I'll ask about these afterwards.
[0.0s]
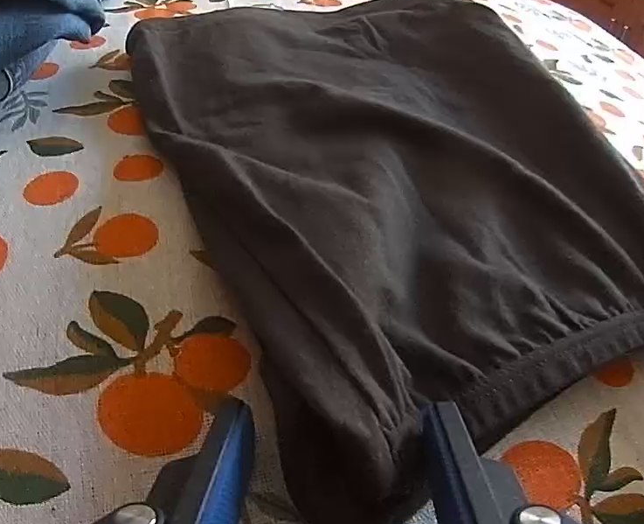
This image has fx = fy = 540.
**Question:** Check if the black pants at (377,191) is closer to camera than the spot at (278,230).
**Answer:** No.

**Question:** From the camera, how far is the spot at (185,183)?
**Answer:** 18.4 centimeters.

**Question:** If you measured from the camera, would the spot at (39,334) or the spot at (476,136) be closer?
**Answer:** The spot at (39,334).

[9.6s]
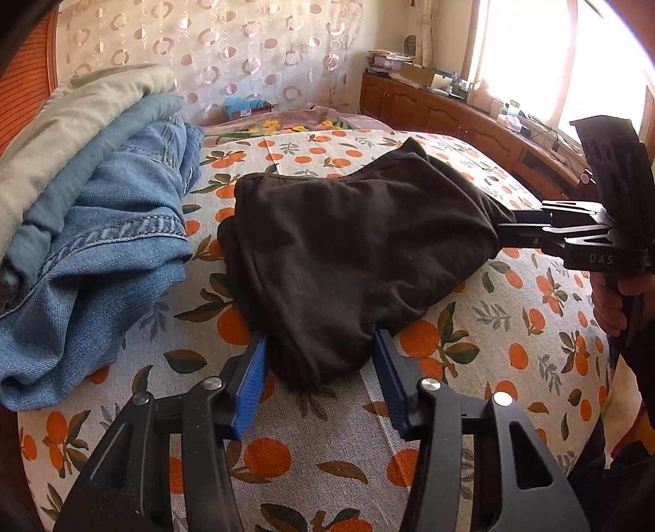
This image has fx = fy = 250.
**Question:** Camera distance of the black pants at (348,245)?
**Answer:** 13.8 centimeters.

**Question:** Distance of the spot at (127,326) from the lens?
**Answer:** 8.5 centimeters.

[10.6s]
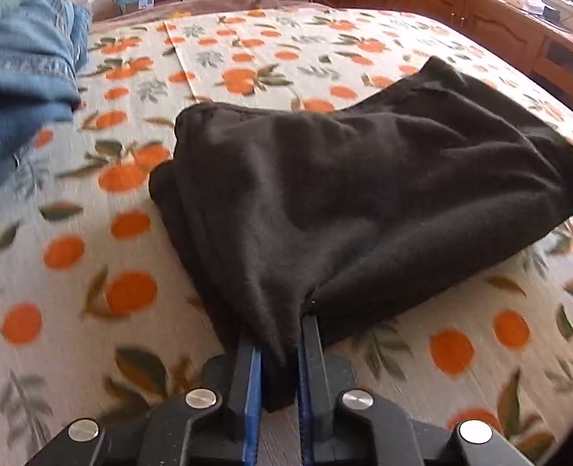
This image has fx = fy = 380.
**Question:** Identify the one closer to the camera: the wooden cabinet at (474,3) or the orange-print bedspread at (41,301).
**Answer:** The orange-print bedspread.

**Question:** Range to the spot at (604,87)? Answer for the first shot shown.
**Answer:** 35.2 centimeters.

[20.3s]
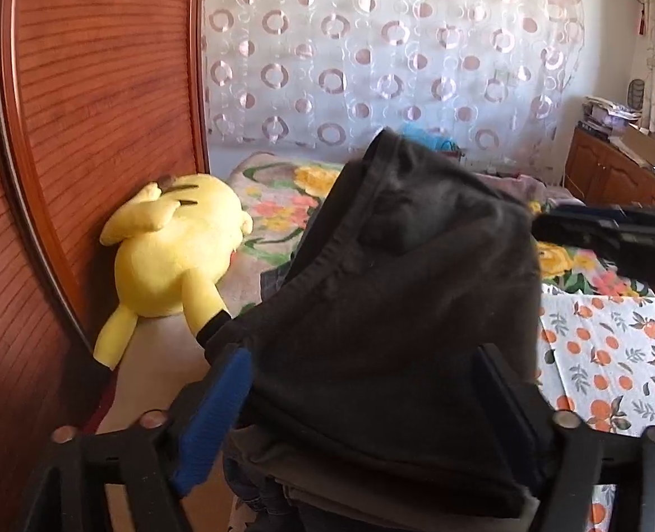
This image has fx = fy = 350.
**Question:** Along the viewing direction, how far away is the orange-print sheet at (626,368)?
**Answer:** 26.4 centimeters.

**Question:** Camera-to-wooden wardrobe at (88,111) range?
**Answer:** 48.9 centimeters.

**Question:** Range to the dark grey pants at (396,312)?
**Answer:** 14.8 centimeters.

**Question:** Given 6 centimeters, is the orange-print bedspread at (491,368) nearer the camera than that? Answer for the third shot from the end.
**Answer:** No.

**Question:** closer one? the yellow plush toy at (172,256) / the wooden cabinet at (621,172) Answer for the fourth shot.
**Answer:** The yellow plush toy.

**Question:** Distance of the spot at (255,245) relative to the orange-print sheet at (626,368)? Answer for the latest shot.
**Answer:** 75.4 centimeters.

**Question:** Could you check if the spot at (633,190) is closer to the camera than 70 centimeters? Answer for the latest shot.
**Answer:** No.

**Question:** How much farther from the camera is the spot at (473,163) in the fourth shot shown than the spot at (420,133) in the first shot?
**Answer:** 170.9 centimeters.

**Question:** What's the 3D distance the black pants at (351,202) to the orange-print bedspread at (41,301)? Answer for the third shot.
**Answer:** 13.5 centimeters.

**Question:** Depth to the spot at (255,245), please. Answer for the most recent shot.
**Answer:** 80.5 centimeters.

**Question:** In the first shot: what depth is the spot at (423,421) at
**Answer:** 10.9 centimeters.

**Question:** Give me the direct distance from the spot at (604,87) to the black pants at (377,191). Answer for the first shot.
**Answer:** 28.7 centimeters.

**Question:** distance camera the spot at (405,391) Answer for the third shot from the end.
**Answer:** 7.4 centimeters.

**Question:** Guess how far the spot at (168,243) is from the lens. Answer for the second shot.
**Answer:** 9.5 centimeters.

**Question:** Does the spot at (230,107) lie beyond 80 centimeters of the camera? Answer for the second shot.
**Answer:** Yes.

